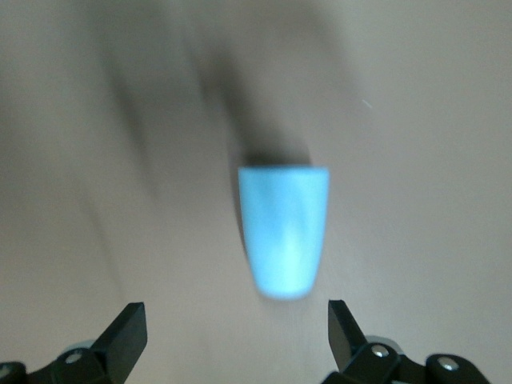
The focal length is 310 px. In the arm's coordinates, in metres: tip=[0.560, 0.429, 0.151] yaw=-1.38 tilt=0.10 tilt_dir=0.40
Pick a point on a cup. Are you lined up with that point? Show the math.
Cup: pixel (284, 232)
Where the gripper would land: (248, 253)
Offset right in the image ≈ 0.033 m
Offset up in the image ≈ 0.023 m
Image right, in the arm's axes = (cos(yaw), sin(yaw)) = (cos(-1.38), sin(-1.38)) = (0.190, -0.982)
Image up, in the arm's axes = (-sin(yaw), cos(yaw)) = (0.982, 0.190)
Move = offset right · image right + offset up · image up = 0.033 · (0.190, -0.982) + 0.023 · (0.982, 0.190) = (0.029, -0.028) m
Target = tip + move = (0.560, 0.429) + (0.029, -0.028) = (0.589, 0.401) m
Length of the move = √(0.029² + (-0.028)²) = 0.040 m
Lined up (within 0.02 m)? 0.040 ≥ 0.02, so no
